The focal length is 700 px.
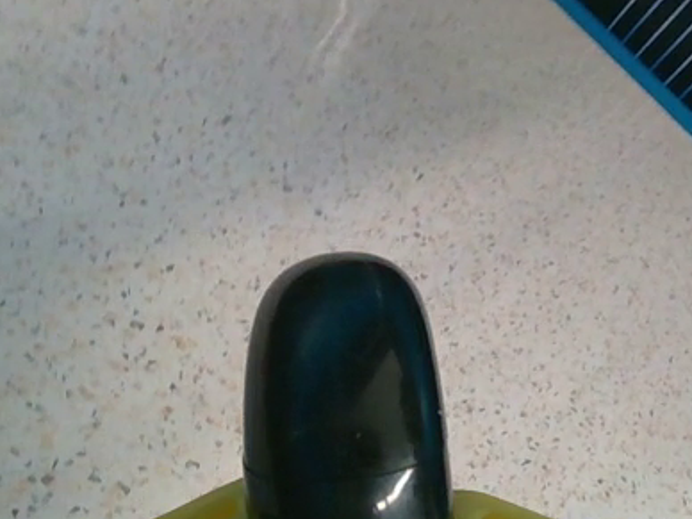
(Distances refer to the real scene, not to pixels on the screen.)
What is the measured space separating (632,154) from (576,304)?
7.27 inches

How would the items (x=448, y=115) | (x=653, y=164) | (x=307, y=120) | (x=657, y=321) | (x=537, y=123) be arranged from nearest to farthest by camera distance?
1. (x=307, y=120)
2. (x=657, y=321)
3. (x=448, y=115)
4. (x=537, y=123)
5. (x=653, y=164)

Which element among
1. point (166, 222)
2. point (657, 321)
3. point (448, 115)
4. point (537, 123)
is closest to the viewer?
point (166, 222)

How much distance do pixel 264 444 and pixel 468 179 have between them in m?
0.325

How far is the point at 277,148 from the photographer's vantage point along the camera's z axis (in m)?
0.322

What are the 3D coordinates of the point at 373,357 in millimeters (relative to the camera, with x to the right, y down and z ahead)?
(3, 9, 67)

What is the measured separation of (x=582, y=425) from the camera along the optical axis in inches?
11.81

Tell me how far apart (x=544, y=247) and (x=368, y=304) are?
0.317 m

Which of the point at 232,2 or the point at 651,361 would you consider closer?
the point at 651,361

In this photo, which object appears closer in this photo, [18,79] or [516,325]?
[18,79]

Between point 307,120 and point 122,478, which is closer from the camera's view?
point 122,478

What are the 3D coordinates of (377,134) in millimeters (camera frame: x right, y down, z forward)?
(16, -65, 364)

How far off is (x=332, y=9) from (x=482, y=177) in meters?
0.139

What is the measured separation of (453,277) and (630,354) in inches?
4.08

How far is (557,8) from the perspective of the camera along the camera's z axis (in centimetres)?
58.9

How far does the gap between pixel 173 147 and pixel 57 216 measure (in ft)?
0.208

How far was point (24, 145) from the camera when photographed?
0.852ft

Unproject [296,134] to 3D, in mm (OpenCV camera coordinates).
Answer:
(-23, -60, 334)

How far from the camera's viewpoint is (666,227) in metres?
0.442

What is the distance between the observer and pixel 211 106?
31.9 centimetres

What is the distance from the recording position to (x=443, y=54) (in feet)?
1.473

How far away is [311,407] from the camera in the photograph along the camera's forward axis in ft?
0.210

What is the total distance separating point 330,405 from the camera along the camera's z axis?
6.4 centimetres
